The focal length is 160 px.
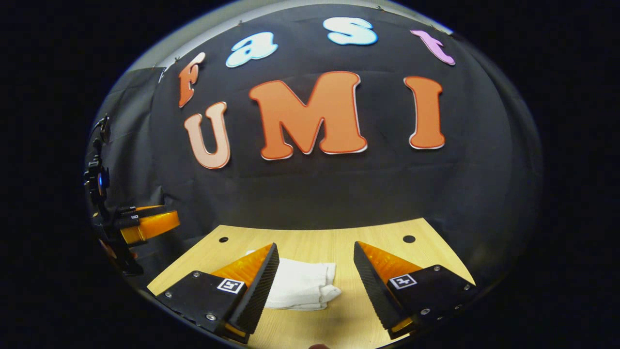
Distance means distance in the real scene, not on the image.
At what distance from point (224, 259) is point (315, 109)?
2.378 ft

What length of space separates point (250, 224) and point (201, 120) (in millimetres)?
601

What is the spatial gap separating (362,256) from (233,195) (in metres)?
0.646

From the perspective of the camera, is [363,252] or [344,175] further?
[344,175]

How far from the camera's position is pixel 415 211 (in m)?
0.577

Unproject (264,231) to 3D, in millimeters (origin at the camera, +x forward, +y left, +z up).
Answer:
(707, 229, -299)

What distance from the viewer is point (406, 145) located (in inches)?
17.97

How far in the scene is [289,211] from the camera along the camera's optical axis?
0.636m

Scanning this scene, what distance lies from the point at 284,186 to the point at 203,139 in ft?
1.404

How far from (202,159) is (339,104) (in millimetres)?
611

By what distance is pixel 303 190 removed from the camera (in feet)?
1.906

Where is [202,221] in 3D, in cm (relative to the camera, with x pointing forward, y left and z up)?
(71.0, 62.9, -28.6)

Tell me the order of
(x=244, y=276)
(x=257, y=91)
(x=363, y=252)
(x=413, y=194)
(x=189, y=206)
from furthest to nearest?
(x=189, y=206) → (x=413, y=194) → (x=257, y=91) → (x=363, y=252) → (x=244, y=276)

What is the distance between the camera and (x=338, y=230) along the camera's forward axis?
656 mm

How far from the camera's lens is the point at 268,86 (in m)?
0.417

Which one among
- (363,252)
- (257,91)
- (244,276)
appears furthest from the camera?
(257,91)

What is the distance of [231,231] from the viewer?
717 millimetres

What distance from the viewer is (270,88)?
420 mm

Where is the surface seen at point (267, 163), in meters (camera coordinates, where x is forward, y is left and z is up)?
(0.541, 0.156, 0.060)

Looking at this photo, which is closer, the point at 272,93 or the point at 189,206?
the point at 272,93

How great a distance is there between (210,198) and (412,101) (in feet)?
3.221

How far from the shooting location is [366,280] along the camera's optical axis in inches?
3.59

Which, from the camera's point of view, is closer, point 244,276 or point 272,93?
point 244,276
